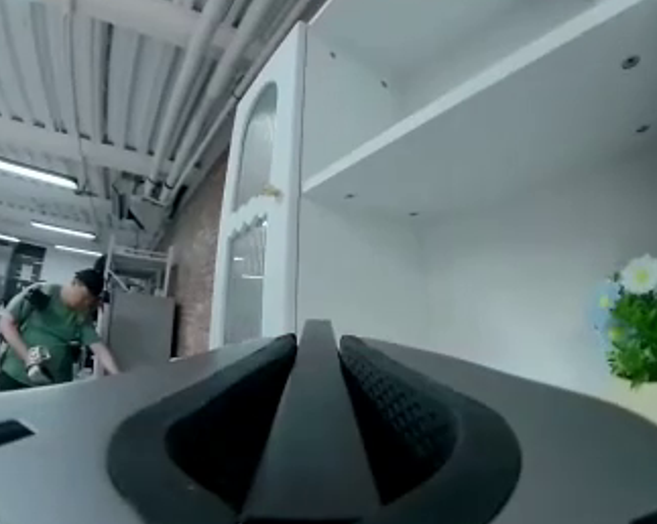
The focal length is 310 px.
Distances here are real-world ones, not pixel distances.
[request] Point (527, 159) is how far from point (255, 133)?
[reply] 18.6 inches
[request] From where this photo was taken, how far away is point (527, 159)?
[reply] 11.1 inches
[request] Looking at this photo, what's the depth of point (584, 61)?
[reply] 5.8 inches
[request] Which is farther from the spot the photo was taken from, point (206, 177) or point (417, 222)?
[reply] point (206, 177)
